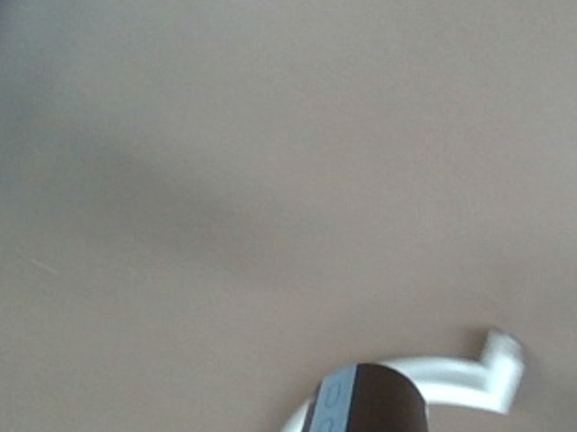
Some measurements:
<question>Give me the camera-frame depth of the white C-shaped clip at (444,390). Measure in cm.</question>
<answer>28.9cm</answer>
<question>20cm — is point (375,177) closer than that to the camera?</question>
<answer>No</answer>
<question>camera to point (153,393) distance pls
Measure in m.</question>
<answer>0.340m</answer>
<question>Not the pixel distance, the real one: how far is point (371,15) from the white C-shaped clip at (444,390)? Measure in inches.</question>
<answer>6.1in</answer>
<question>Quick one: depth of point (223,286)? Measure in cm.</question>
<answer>32.5cm</answer>
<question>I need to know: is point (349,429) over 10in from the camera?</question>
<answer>No</answer>
